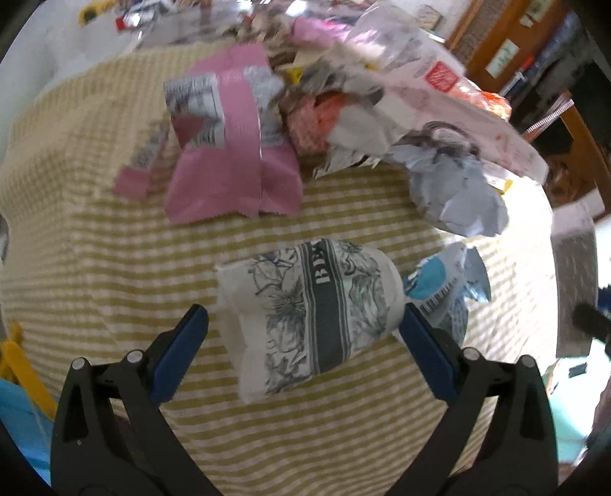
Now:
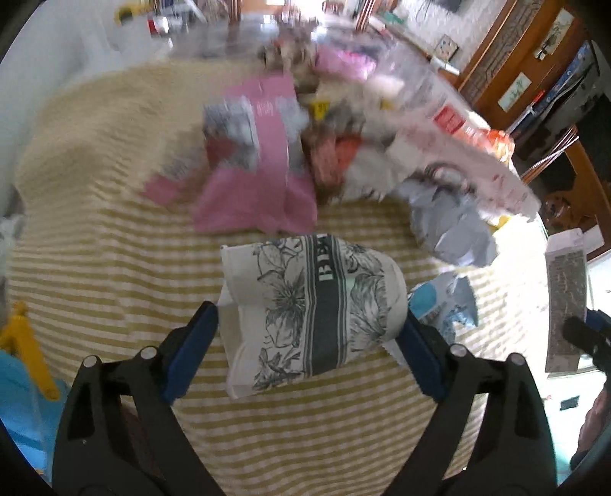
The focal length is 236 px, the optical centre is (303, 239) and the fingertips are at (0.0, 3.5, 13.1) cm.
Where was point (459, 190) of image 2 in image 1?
[462, 151]
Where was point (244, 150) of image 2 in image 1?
[210, 124]
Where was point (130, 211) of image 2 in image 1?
[103, 212]
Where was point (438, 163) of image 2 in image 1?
[435, 123]
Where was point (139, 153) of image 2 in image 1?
[109, 149]
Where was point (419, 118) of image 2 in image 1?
[408, 75]
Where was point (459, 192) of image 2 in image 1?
[462, 153]
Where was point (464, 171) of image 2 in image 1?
[464, 131]
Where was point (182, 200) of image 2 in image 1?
[155, 191]
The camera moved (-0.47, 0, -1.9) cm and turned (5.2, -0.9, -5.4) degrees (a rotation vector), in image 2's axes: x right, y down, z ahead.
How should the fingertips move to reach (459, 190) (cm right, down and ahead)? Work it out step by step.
Same point in image 1: (462, 151)
Lens distortion: too large to triangulate
Depth by eye ≈ 13.7 cm
Right of the camera ≈ 11.0 cm
Down from the camera ≈ -3.5 cm
Offset = (right, down, depth) - fingertips = (11.0, -3.5, 13.7) - (0.0, 3.5, 13.1) = (11.0, -7.0, 0.6) cm
If I closed now, would that point be between the fingertips? no
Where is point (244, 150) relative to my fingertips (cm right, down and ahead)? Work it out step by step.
Same point in image 1: (210, 124)
Lens distortion: too large to triangulate
Depth by eye ≈ 11.6 cm
Right of the camera ≈ -3.2 cm
Down from the camera ≈ -4.7 cm
Offset = (right, down, depth) - fingertips = (-3.2, -4.7, 11.6) - (0.0, 3.5, 13.1) = (-3.2, -8.2, -1.5) cm
If I closed now, would that point be between the fingertips? no
